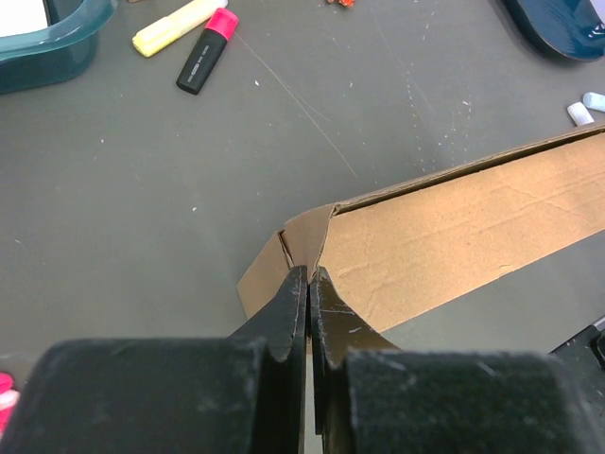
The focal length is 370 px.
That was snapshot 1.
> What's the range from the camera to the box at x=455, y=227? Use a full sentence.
Looking through the camera, the box at x=455, y=227 is about 0.201 m away.
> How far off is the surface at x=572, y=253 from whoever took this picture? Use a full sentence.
By my estimate, the surface at x=572, y=253 is 0.462 m from the camera.
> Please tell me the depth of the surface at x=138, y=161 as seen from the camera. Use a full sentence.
The picture puts the surface at x=138, y=161 at a depth of 0.348 m.
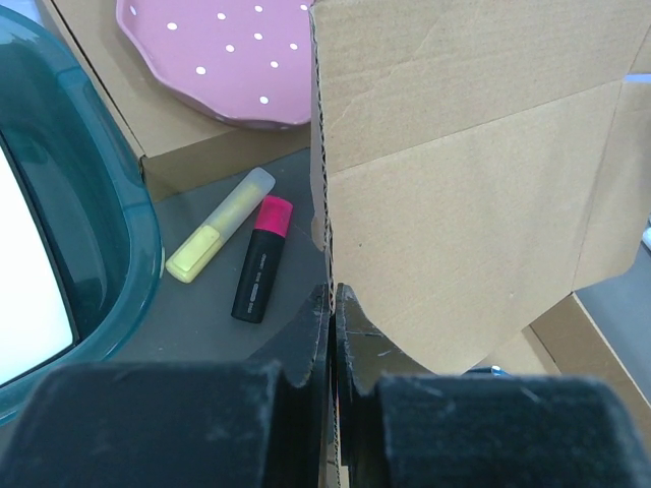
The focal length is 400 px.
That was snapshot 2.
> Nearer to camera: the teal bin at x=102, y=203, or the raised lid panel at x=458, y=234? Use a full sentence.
Comparing how far the teal bin at x=102, y=203 and the raised lid panel at x=458, y=234 are from the camera, the nearer is the raised lid panel.
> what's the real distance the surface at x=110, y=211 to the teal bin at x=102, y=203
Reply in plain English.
Straight-line distance, the surface at x=110, y=211 to the teal bin at x=102, y=203: 0.018 m.
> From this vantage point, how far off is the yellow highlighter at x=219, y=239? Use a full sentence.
The camera is separated from the yellow highlighter at x=219, y=239 by 0.313 m.
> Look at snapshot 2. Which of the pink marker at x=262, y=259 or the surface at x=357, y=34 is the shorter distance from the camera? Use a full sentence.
Depth-wise, of the pink marker at x=262, y=259 and the surface at x=357, y=34, the nearer is the surface at x=357, y=34.
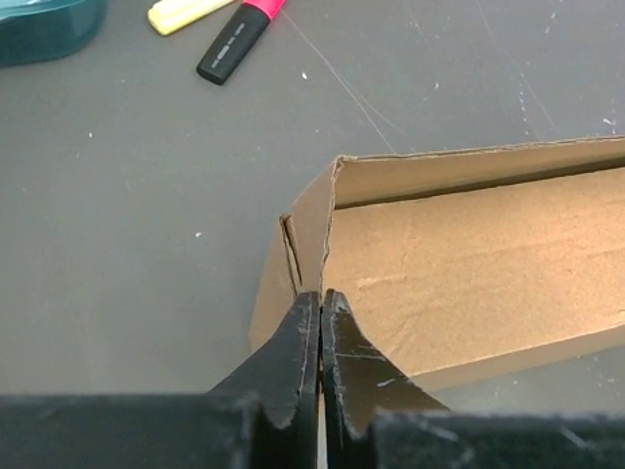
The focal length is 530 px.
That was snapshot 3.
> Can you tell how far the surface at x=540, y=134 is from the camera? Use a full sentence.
By my estimate, the surface at x=540, y=134 is 0.444 m from the camera.
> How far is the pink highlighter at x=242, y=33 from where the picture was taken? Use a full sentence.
The range from the camera to the pink highlighter at x=242, y=33 is 0.413 m.
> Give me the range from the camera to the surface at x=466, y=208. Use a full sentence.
In camera coordinates, the surface at x=466, y=208 has a depth of 0.181 m.
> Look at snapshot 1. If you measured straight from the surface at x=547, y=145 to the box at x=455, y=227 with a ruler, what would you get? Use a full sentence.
The Euclidean distance from the surface at x=547, y=145 to the box at x=455, y=227 measures 0.100 m.
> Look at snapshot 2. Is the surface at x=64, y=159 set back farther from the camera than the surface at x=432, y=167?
yes
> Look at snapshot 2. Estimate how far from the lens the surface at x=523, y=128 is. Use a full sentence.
The depth at the surface at x=523, y=128 is 0.209 m.
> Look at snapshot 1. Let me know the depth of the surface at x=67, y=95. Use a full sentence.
The range from the camera to the surface at x=67, y=95 is 0.347 m.
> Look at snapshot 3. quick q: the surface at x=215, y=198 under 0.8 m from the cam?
yes
